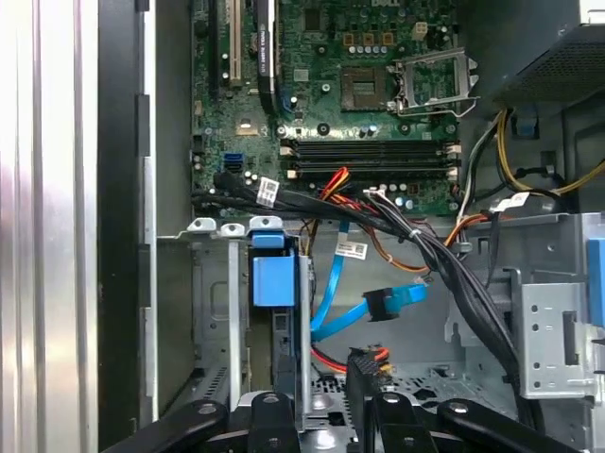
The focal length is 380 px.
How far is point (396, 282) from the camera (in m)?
0.358
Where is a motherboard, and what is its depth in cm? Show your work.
Location: (312, 89)
Endpoints: (192, 107), (458, 107)
Size in the image = 458 - 192 = 266 px
Physical size ≈ 23.9 cm
Depth = focal length × physical size / size in the image = 380 × 23.9 / 266 = 34.1 cm
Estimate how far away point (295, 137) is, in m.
0.345
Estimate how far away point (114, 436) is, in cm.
17.9
